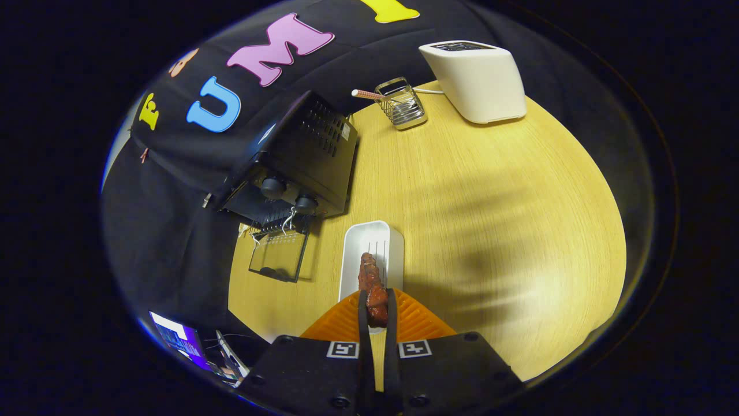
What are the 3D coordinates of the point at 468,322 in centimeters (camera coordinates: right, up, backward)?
(10.7, -13.9, -16.3)

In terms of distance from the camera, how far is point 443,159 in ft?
0.921

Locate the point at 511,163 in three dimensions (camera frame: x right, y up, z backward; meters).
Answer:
(0.199, 0.087, -0.214)

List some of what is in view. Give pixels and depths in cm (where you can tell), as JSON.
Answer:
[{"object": "wire holder", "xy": [403, 104]}, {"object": "food", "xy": [374, 289]}, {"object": "black oven", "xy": [300, 162], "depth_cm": 25.4}, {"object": "lit screen", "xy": [176, 338]}, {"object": "striped straw", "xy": [366, 94], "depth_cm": 26.7}, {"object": "tabletop", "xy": [491, 219], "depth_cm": 20.4}]

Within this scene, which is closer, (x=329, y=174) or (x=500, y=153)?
(x=500, y=153)

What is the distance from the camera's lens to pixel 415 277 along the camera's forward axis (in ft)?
0.736

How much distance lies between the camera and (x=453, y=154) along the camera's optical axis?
0.899ft

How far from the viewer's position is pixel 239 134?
24.04 inches

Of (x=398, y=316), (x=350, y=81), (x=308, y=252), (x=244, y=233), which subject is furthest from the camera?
(x=244, y=233)

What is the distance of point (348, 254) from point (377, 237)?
4.7 centimetres

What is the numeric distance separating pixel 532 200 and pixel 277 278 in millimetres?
437

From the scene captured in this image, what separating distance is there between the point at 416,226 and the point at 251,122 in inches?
31.90

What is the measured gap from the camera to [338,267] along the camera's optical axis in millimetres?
297

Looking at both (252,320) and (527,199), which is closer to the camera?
(527,199)

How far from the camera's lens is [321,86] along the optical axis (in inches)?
19.26

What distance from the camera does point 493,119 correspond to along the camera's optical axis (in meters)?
0.228

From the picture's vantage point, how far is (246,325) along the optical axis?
38.8cm

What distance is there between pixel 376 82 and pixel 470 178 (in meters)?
0.536
